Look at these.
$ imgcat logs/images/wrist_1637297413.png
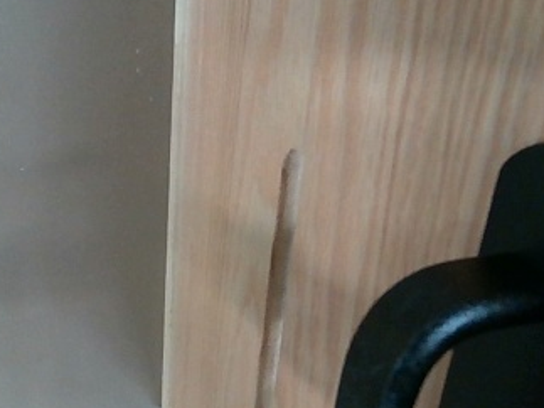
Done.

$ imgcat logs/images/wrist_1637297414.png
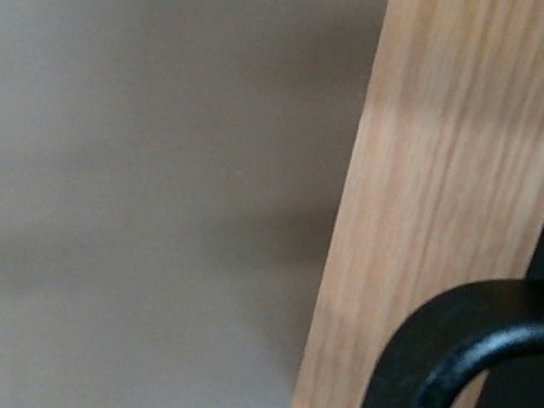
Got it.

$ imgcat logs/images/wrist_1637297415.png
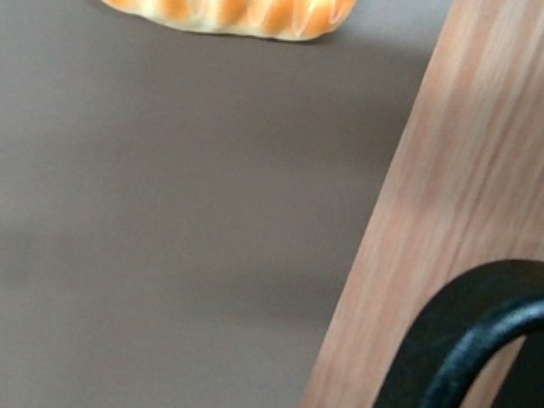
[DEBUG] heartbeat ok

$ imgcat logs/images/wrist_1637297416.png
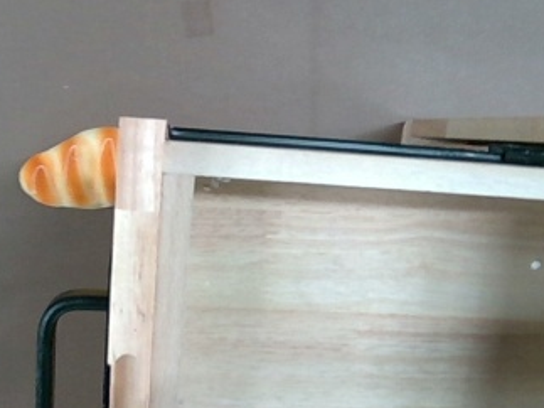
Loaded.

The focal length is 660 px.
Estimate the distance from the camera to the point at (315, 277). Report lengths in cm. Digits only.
35.3
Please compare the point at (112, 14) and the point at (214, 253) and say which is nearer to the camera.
point at (214, 253)
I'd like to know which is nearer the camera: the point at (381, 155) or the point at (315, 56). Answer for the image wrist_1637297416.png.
point at (381, 155)
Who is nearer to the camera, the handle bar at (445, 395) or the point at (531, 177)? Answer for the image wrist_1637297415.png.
handle bar at (445, 395)
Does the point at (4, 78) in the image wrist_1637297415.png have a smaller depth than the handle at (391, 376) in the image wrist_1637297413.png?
No.
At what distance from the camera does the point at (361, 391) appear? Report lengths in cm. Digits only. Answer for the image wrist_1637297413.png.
11.7
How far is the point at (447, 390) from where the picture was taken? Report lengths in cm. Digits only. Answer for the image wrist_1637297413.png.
14.8
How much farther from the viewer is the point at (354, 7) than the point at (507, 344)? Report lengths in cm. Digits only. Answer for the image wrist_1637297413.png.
5.2
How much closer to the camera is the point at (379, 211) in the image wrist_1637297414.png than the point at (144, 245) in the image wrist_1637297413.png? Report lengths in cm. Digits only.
19.9
